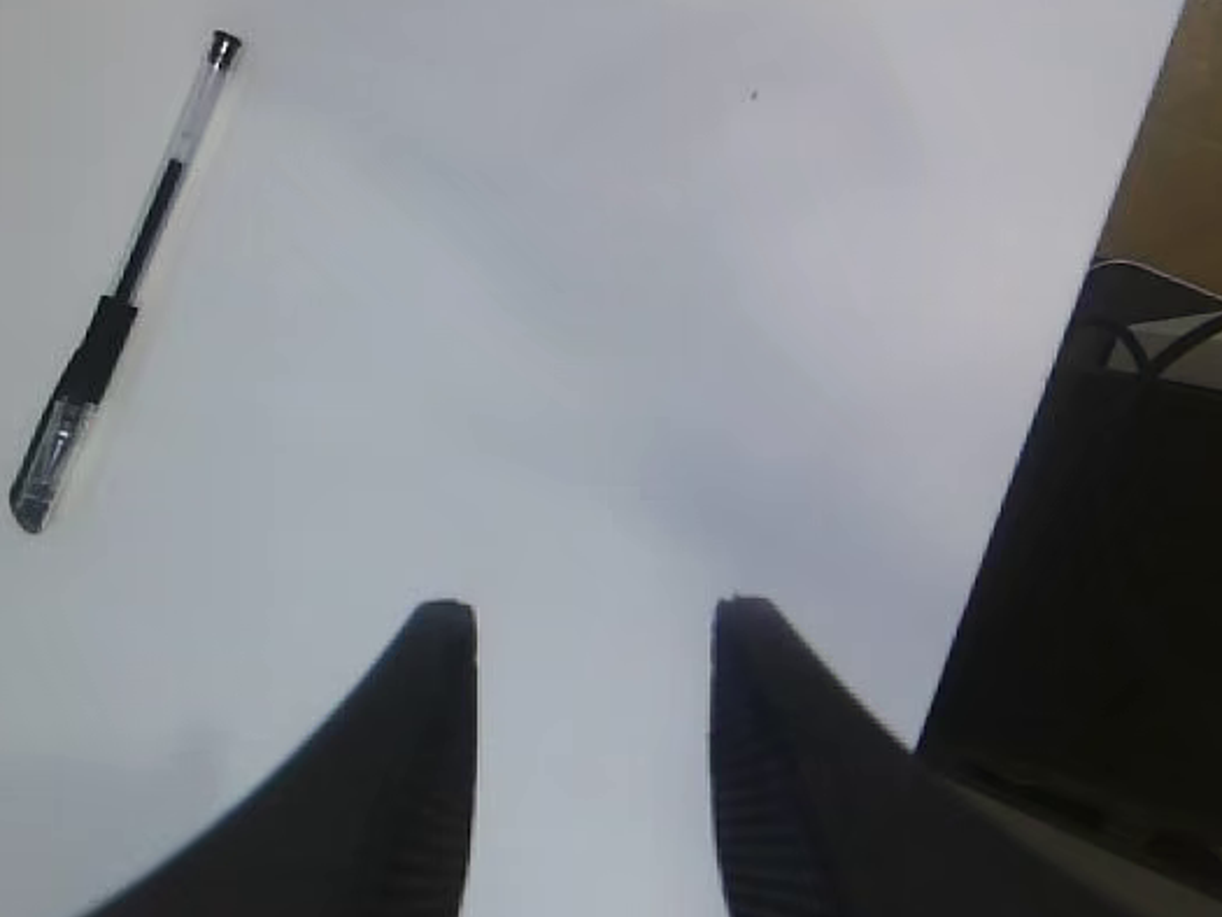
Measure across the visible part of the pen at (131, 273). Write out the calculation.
Real span ≈ 15.0 cm
Edges: (18, 524), (237, 38)
Span in the image = √((237 − 18)² + (524 − 38)²) = 533 px
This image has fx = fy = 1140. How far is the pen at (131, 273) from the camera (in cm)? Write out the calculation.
Depth = focal length × real span / span in the image = 1140 × 15.0 / 533 = 32.1 cm
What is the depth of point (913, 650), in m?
0.305
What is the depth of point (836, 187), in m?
0.320
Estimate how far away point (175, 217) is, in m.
0.331
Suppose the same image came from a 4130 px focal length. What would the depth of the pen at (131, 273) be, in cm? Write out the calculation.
Depth = focal length × real span / span in the image = 4130 × 15.0 / 533 = 116.2 cm
